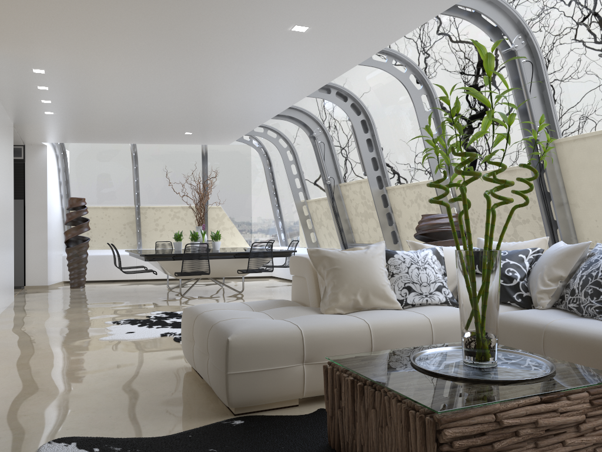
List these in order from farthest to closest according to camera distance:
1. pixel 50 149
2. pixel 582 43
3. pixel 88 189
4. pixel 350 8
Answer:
pixel 88 189
pixel 50 149
pixel 582 43
pixel 350 8

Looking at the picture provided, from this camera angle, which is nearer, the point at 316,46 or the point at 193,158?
the point at 316,46

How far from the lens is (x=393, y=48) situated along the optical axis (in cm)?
626

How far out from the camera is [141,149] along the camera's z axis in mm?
11677

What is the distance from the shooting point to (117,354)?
14.9ft

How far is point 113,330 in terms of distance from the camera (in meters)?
5.64

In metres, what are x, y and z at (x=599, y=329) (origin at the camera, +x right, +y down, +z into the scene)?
(1.66, 0.57, 2.90)

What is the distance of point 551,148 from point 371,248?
1.75 meters

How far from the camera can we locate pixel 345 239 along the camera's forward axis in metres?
9.55

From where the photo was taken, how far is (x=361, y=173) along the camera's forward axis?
343 inches

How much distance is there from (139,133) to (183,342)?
6.45 meters

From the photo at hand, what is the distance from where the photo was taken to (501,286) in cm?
384

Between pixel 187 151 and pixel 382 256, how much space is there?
29.0 feet

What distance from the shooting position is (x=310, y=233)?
1096 cm

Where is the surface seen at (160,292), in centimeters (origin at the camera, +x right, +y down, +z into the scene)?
(-255, 121, 945)

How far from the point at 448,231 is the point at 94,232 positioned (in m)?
9.03

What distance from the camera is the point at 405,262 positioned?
3.89m

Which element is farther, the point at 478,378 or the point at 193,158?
the point at 193,158

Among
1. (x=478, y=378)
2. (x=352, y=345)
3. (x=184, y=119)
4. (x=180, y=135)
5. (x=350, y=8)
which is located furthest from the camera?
(x=180, y=135)

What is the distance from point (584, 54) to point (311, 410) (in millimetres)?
3961

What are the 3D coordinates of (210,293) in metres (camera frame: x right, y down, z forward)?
(-1.59, 1.19, 9.15)

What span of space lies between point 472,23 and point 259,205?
8.14 meters
